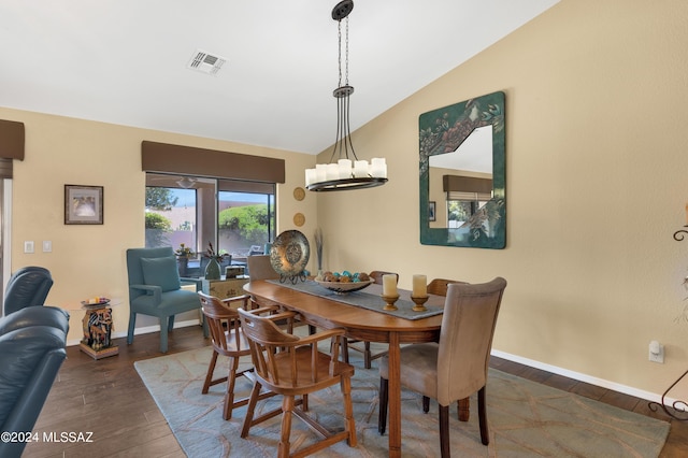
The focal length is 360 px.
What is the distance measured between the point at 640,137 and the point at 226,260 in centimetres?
468

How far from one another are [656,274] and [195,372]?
3676mm

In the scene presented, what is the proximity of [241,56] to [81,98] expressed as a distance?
5.55 ft

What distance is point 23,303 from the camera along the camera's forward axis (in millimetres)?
2264

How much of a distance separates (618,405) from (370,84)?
3.57 m

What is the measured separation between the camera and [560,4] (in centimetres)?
306

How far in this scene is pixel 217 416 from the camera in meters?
2.39

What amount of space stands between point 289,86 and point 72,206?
260cm

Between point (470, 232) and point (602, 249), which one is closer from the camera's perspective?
point (602, 249)

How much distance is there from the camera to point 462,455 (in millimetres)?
1987

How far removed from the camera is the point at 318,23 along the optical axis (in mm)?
2955

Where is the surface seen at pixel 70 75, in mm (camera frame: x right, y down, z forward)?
(-2413, -1351, 3195)

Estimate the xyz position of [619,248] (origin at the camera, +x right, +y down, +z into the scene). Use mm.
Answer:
(2114, 152, 2777)

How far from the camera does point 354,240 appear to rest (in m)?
5.10

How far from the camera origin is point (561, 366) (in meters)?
3.08

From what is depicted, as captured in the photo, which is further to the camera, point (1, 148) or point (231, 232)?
point (231, 232)

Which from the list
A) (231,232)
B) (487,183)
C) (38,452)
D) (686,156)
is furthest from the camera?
(231,232)

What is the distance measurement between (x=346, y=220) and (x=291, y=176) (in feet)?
3.62

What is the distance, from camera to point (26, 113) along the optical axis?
3.57m

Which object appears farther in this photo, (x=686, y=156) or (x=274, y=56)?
(x=274, y=56)

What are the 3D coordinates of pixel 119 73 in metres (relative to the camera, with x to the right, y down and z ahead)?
(-2.01, -1.39, 3.25)

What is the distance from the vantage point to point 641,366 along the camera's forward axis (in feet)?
8.77

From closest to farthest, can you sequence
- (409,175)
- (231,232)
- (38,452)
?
(38,452), (409,175), (231,232)
